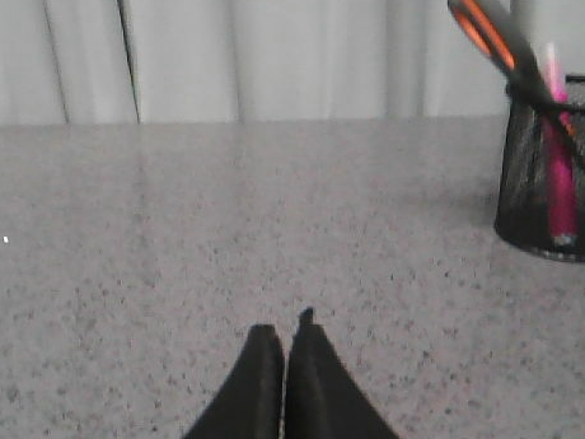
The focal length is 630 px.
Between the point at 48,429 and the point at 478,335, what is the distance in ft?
0.636

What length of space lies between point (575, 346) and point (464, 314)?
5.1 cm

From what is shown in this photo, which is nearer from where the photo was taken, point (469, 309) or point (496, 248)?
point (469, 309)

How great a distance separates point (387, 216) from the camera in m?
0.432

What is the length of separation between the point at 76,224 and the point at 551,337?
297mm

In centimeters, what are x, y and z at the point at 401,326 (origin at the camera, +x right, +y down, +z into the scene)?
(5.3, 5.2, 31.2)

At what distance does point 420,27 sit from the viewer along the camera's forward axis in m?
0.635

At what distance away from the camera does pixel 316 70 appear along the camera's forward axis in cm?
63.1

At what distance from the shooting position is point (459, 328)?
1.015ft

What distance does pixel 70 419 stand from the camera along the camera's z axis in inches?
9.96

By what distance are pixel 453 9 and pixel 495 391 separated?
22.1cm

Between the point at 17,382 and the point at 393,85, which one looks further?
the point at 393,85

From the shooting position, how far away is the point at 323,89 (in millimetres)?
636

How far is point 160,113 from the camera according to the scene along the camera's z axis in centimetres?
63.4

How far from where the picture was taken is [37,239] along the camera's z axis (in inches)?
15.81

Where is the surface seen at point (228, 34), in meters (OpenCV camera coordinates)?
(-0.064, -0.184, 0.617)

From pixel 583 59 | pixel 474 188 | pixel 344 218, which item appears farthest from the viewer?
pixel 583 59

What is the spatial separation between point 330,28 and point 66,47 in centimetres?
25.4

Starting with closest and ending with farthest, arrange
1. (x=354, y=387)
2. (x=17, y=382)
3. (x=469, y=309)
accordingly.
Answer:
(x=354, y=387)
(x=17, y=382)
(x=469, y=309)

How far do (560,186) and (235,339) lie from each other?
20.3 cm

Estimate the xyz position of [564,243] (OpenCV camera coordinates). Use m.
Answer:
(0.158, 0.014, 0.369)

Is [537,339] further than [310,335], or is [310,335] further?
[537,339]

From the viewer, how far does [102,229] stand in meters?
0.415
